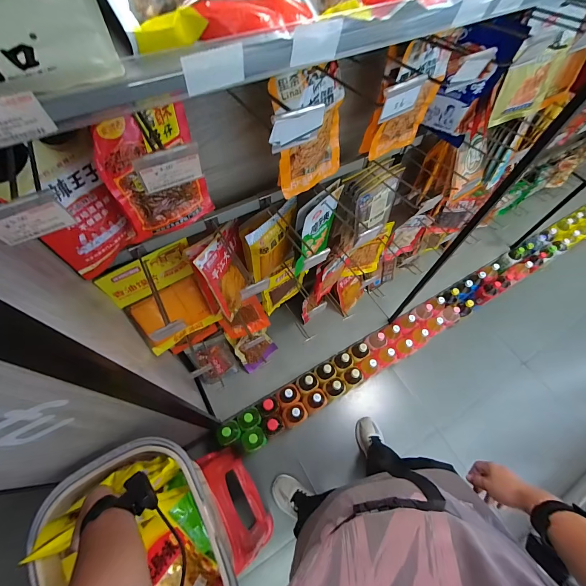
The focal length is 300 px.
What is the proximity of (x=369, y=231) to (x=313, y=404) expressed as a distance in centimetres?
89.3

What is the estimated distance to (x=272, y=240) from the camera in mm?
747

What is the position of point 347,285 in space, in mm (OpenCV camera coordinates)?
(257, -33, 1390)

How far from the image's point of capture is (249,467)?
121.6 cm

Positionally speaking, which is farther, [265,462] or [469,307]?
[469,307]

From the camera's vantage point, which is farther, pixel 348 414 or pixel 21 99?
pixel 348 414

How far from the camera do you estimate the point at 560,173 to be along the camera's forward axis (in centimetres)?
179.8

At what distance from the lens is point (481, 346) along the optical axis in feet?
5.376

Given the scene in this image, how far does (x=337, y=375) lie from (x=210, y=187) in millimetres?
961

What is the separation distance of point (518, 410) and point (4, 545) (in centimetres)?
242.5

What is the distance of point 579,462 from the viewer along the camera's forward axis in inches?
54.51

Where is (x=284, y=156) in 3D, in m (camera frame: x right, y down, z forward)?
(-0.017, -0.263, 0.570)

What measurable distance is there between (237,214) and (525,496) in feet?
2.470

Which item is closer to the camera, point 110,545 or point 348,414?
point 110,545

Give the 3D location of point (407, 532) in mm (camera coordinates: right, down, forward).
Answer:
(118, 246, 303)

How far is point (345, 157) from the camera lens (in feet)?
2.694

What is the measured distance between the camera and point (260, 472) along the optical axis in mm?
1227

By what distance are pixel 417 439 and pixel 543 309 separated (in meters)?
1.098

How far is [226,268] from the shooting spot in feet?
2.432

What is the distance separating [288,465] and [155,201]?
119.1 centimetres

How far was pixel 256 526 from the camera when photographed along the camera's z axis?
102.7 centimetres

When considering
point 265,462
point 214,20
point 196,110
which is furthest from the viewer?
point 265,462

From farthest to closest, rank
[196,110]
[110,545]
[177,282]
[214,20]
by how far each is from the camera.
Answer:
[177,282]
[196,110]
[110,545]
[214,20]
